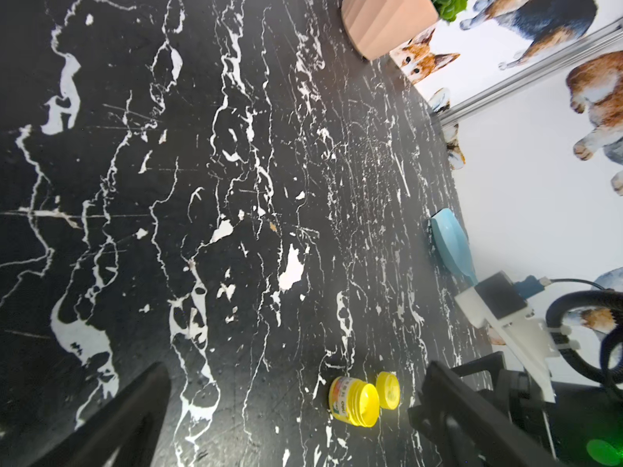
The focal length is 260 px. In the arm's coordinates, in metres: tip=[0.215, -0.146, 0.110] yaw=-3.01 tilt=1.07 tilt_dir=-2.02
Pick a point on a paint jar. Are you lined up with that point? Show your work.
Paint jar: at (354, 396)
Going straight down, the gripper lands at: (186, 358)
Error right in the picture: about 0.132 m
Error up in the picture: about -0.033 m
Picture right, in the arm's axes = (cos(yaw), sin(yaw)) = (cos(-3.01), sin(-3.01)) = (-0.991, -0.131)
Picture up, in the arm's axes = (-sin(yaw), cos(yaw)) = (0.131, -0.991)
Move = error right * picture right + error up * picture up = 0.132 * (-0.991, -0.131) + (-0.033) * (0.131, -0.991) = (-0.135, 0.015) m
New position = tip + move = (0.215, -0.146) + (-0.135, 0.015) = (0.080, -0.131) m
Distance to move = sqrt((-0.135)^2 + 0.015^2) = 0.136 m
Lined up (within 0.02 m)? 0.136 >= 0.02, so no
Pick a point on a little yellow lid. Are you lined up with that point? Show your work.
Little yellow lid: at (388, 383)
Going straight down, the gripper lands at: (186, 358)
Error right in the picture: about 0.215 m
Error up in the picture: about -0.035 m
Picture right, in the arm's axes = (cos(yaw), sin(yaw)) = (cos(-3.01), sin(-3.01)) = (-0.991, -0.131)
Picture up, in the arm's axes = (-sin(yaw), cos(yaw)) = (0.131, -0.991)
Move = error right * picture right + error up * picture up = 0.215 * (-0.991, -0.131) + (-0.035) * (0.131, -0.991) = (-0.218, 0.007) m
New position = tip + move = (0.215, -0.146) + (-0.218, 0.007) = (-0.003, -0.139) m
Distance to move = sqrt((-0.218)^2 + 0.007^2) = 0.218 m
Lined up (within 0.02 m)? 0.218 >= 0.02, so no
